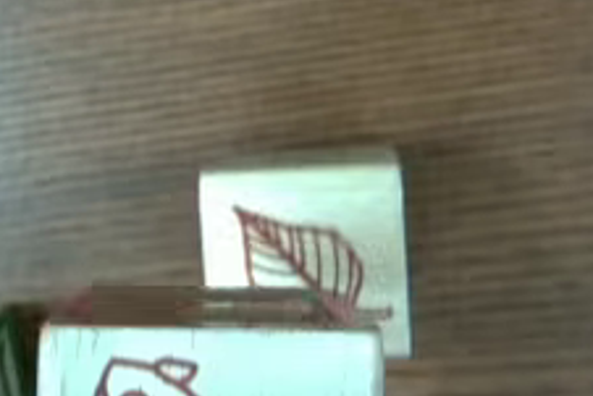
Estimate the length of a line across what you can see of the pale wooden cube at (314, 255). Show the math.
Physical span ~ 3.0 cm
Edge pixels: (205, 262), (405, 251)
Apparent span = sqrt((405 - 205)**2 + (262 - 251)**2) = 200 px
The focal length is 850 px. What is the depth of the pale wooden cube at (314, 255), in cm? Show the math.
Depth = focal length * physical span / apparent span = 850 * 3.0 / 200 = 12.8 cm
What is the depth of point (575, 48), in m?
0.15
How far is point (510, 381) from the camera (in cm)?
15.4
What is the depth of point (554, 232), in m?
0.15
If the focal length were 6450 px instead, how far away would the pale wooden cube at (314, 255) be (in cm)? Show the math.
Depth = focal length * physical span / apparent span = 6450 * 3.0 / 200 = 96.8 cm
